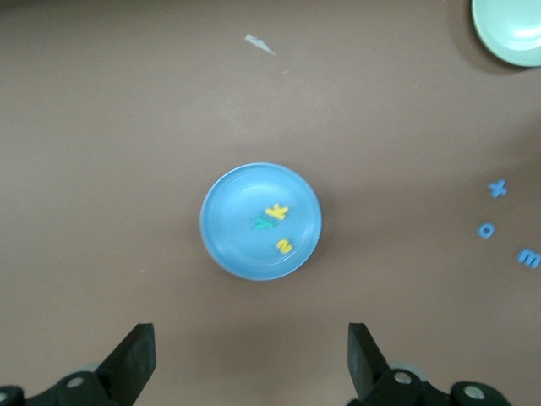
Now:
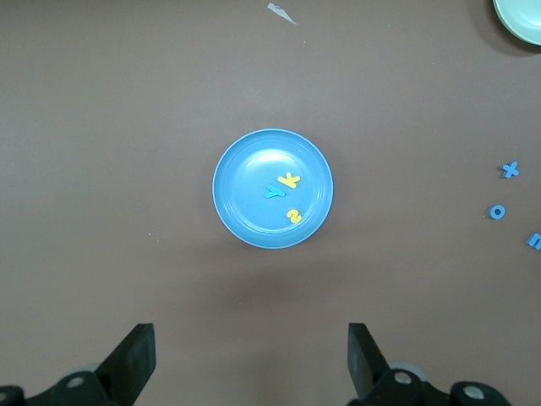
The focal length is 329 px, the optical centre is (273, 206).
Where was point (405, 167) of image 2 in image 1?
[392, 192]
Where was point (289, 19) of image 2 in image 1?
[268, 50]
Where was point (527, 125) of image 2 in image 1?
[513, 143]
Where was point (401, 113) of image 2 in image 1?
[386, 138]
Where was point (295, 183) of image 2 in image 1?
[283, 213]
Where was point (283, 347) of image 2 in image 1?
[280, 372]
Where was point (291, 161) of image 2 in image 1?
[278, 193]
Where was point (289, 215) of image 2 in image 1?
[279, 245]
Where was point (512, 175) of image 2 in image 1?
[500, 194]
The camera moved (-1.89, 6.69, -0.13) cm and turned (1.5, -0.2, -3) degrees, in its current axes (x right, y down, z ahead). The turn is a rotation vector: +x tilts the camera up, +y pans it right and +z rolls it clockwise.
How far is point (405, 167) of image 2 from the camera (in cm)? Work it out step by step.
Match in image 1: (392, 192)
Lens distortion: small
With the camera's turn undone = (392, 192) rotated by (-1.5, 0.2, 3) degrees = (394, 207)
Shift in y = 207 - 167 = 40 px
Pixels from centre = 207 - 206 = 1 px
Depth = (focal length × move down - pixels from centre × move ahead) / shift = (329 × 6.69 - 1 × (-0.13)) / 40 = (2201.01 - (-0.13)) / 40 = 2201.14 / 40 = 55.0 cm
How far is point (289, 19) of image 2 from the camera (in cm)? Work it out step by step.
Match in image 1: (268, 50)
Lens distortion: small
With the camera's turn undone = (268, 50) rotated by (-1.5, 0.2, 3) degrees = (277, 60)
Shift in y = 60 - 19 = 41 px
Pixels from centre = 60 - 206 = -146 px
Depth = (focal length × move down - pixels from centre × move ahead) / shift = (329 × 6.69 - (-146) × (-0.13)) / 41 = (2201.01 - 18.98) / 41 = 2182.03 / 41 = 53.2 cm
